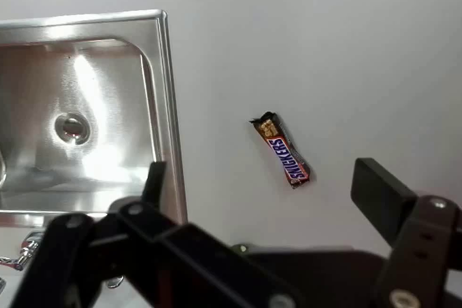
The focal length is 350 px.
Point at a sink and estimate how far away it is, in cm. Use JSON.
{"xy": [162, 90], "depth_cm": 49.3}
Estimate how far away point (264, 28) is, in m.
0.450
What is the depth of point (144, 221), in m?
0.110
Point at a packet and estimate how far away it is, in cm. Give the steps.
Pixel: (279, 149)
Opposite edges: (262, 115), (305, 183)
Size in the image = √((305 - 262)² + (183 - 115)²) = 80 px
True size ≈ 12.5 cm
Distance = focal length · true size / size in the image = 350 · 12.5 / 80 = 54.7 cm
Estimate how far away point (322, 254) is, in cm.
9.7
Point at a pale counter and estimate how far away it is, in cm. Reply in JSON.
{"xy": [362, 62], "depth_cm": 44.8}
